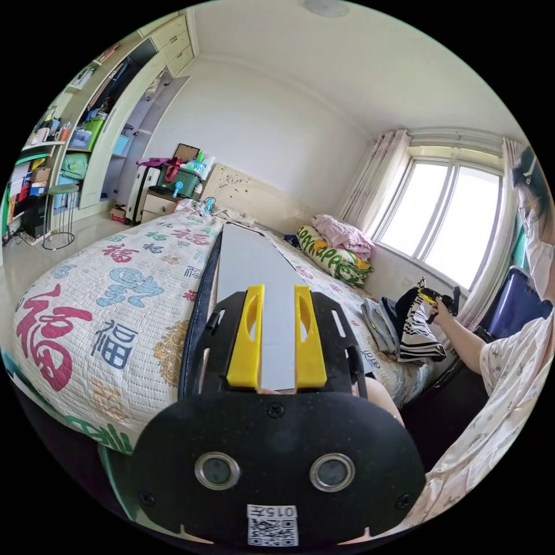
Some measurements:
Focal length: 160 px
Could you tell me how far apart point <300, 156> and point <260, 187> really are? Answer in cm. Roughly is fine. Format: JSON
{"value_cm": 93}
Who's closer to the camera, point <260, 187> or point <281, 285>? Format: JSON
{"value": "point <281, 285>"}
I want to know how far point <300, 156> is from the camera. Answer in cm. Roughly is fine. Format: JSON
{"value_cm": 233}
